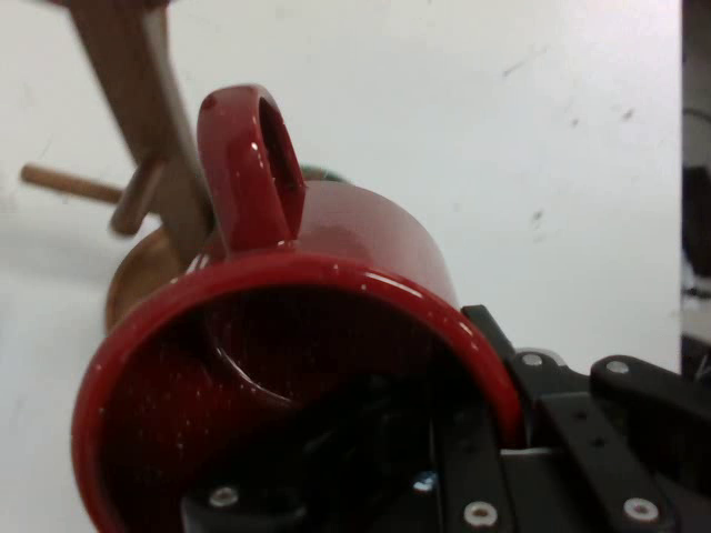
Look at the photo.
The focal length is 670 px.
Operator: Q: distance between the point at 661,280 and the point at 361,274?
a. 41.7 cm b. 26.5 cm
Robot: a
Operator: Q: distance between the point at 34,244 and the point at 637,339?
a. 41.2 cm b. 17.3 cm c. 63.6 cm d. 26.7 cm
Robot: a
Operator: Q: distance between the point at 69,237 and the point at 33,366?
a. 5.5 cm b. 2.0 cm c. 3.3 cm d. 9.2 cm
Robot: d
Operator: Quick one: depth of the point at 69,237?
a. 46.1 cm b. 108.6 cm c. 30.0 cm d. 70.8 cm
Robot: a
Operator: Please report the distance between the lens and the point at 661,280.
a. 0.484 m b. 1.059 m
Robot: a
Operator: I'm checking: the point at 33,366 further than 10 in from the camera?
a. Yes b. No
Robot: a
